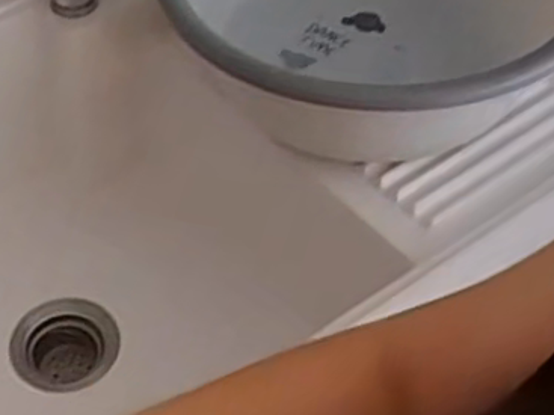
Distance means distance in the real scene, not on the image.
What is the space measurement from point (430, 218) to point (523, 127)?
0.13 metres

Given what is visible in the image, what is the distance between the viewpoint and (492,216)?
0.76 metres

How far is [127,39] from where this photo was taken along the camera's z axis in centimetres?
91.3

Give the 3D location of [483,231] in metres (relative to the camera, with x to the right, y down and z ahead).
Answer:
(0.160, 0.019, 0.755)

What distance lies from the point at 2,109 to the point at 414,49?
40.8 cm

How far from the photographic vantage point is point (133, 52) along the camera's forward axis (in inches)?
36.20

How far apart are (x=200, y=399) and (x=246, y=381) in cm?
2.5

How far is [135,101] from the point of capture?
0.95 meters

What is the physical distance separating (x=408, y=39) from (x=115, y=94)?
11.49 inches

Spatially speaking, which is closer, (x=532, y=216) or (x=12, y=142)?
(x=532, y=216)

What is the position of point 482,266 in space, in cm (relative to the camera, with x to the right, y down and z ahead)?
(16.0, 4.6, 76.0)

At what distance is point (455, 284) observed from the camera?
76.4 cm

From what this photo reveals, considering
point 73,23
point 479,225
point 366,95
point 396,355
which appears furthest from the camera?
point 73,23

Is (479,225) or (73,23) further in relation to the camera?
(73,23)

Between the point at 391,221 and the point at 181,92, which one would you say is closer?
the point at 391,221

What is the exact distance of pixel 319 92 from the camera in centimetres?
69.9

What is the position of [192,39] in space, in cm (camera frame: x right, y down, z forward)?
(-6.6, -13.0, 72.5)

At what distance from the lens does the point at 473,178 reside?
2.647 ft

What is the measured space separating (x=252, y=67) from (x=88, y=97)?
0.28m

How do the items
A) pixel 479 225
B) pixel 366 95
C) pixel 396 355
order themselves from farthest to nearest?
pixel 479 225 > pixel 366 95 > pixel 396 355

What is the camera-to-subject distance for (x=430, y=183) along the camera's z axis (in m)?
0.80

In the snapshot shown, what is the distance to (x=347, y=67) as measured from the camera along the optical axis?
0.90 meters

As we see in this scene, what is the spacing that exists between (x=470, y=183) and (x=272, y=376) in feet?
1.28
